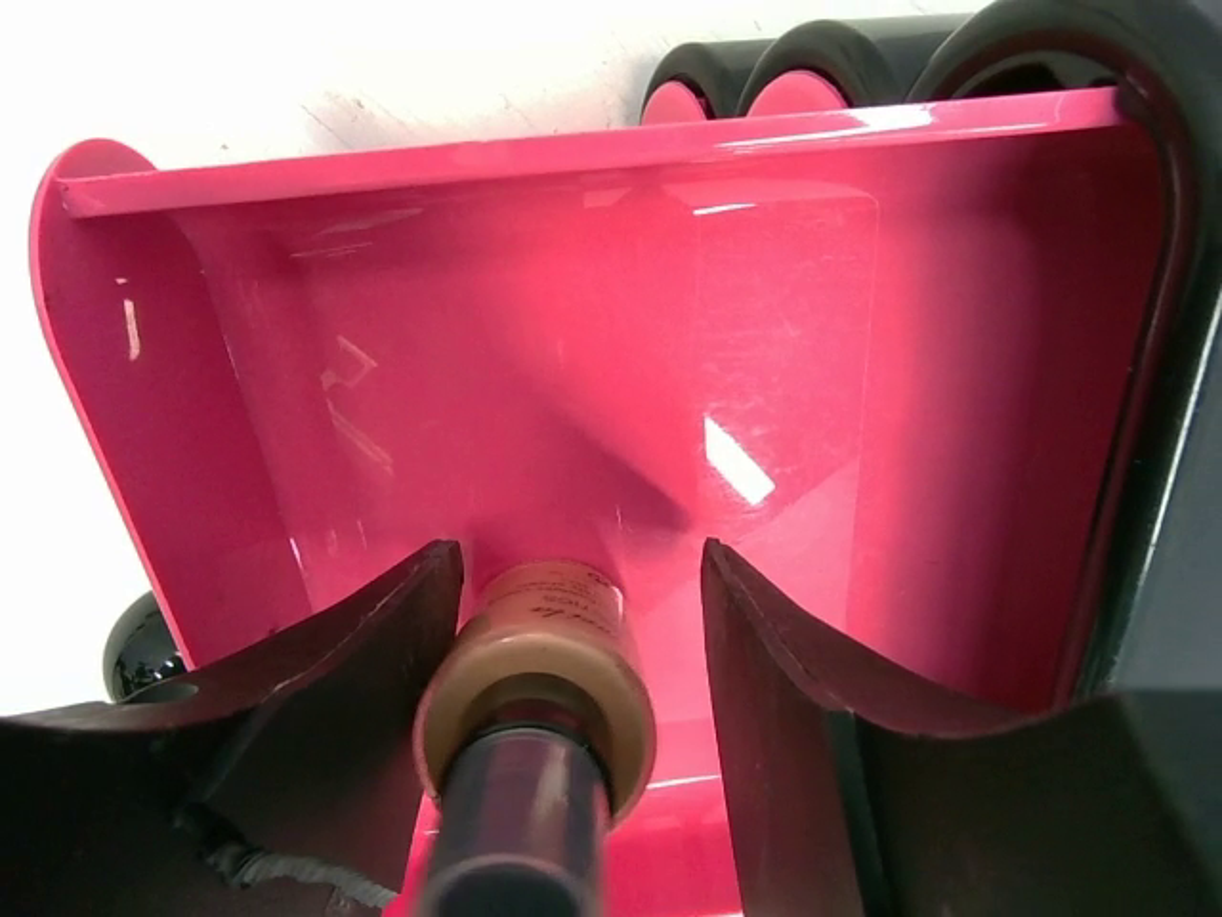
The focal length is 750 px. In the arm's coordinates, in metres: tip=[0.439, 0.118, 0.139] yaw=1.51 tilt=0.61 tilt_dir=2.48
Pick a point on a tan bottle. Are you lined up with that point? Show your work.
Tan bottle: pixel (545, 652)
Spot straight below the gripper: (580, 553)
Error right in the picture ≈ -0.019 m
Error up in the picture ≈ 0.008 m (measured parallel to the ground, though from here the point appears below the landing spot)
Picture right, in the arm's axes = (cos(yaw), sin(yaw)) = (cos(1.51), sin(1.51)) = (0.061, 0.998)
Picture up, in the arm's axes = (-sin(yaw), cos(yaw)) = (-0.998, 0.061)
Move = error right * picture right + error up * picture up = -0.019 * (0.061, 0.998) + 0.008 * (-0.998, 0.061) = (-0.009, -0.018) m
Goal = tip + move = (0.439, 0.118) + (-0.009, -0.018) = (0.430, 0.100) m
Length of the move = sqrt((-0.009)^2 + (-0.018)^2) = 0.02012 m
Lined up (within 0.02 m)? 0.02012 >= 0.02, so no
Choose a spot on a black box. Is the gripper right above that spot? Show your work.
Black box: pixel (821, 46)
Spot straight below the gripper: (580, 553)
Error right in the picture ≈ 0.055 m
Error up in the picture ≈ 0.095 m
Picture right, in the arm's axes = (cos(yaw), sin(yaw)) = (cos(1.51), sin(1.51)) = (0.061, 0.998)
Picture up, in the arm's axes = (-sin(yaw), cos(yaw)) = (-0.998, 0.061)
Move = error right * picture right + error up * picture up = 0.055 * (0.061, 0.998) + 0.095 * (-0.998, 0.061) = (-0.091, 0.061) m
Goal = tip + move = (0.439, 0.118) + (-0.091, 0.061) = (0.348, 0.179) m
Length of the move = sqrt((-0.091)^2 + 0.061^2) = 0.110 m
Lined up (within 0.02 m)? 0.110 >= 0.02, so no
